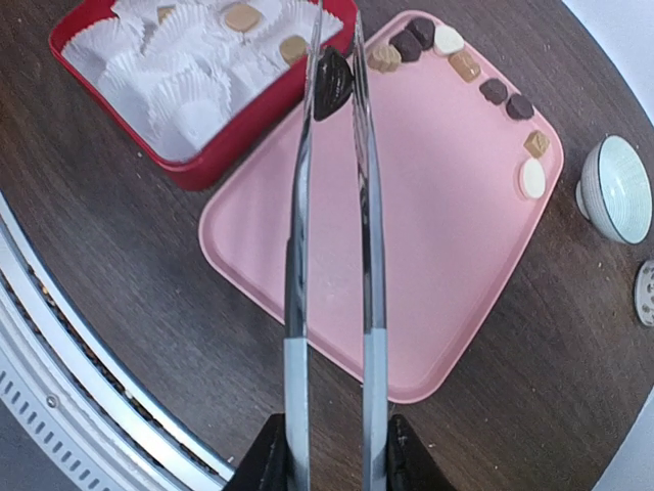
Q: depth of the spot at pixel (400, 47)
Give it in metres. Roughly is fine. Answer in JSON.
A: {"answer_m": 0.27}
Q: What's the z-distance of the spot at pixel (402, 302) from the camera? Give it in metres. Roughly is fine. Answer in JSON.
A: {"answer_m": 0.26}
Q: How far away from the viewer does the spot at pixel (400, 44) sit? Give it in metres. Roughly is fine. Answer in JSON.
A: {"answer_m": 0.27}
